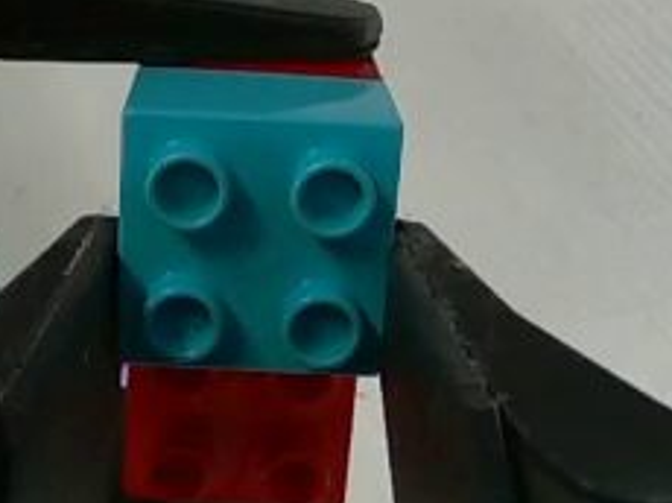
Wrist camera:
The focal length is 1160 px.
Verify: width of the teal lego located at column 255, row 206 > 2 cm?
Yes.
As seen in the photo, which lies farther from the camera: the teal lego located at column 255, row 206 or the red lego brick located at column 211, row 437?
red lego brick
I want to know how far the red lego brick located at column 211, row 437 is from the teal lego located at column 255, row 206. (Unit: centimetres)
3.9
